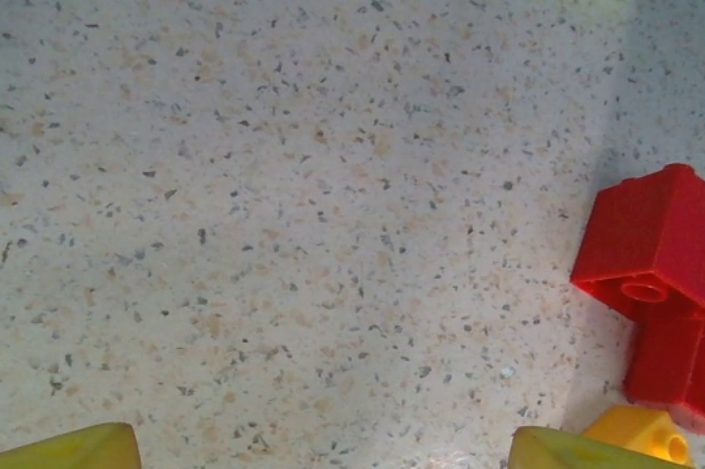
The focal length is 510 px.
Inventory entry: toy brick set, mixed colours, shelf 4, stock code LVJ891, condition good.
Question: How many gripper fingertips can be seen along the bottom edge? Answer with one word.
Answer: Two

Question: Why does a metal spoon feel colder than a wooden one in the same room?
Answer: Metal conducts heat away from your hand faster than wood does.

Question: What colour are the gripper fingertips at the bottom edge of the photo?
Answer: The gripper fingertips are yellowish green.

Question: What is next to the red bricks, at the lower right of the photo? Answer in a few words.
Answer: A yellow toy brick

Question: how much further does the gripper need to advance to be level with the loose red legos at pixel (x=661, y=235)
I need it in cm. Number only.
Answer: 7.2

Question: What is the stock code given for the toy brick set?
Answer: The stock code is LVJ891.

